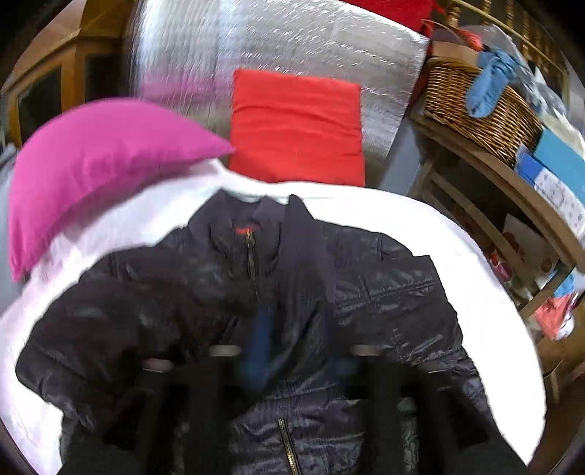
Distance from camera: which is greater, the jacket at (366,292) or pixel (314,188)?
pixel (314,188)
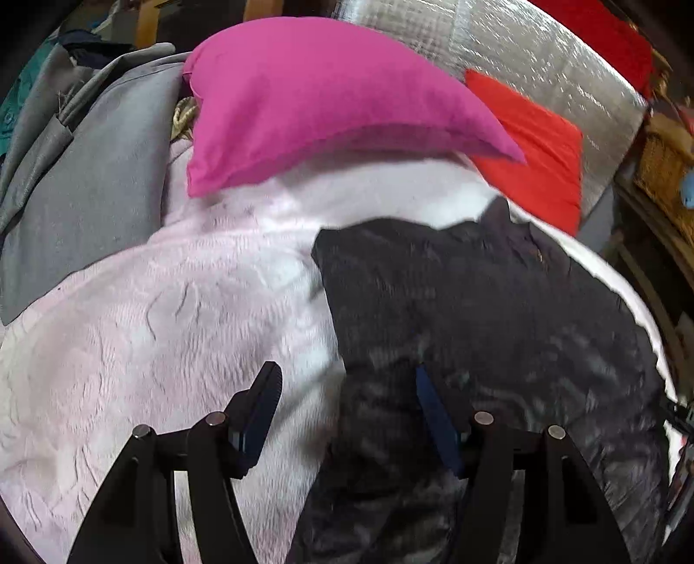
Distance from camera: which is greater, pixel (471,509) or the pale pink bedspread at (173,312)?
pale pink bedspread at (173,312)
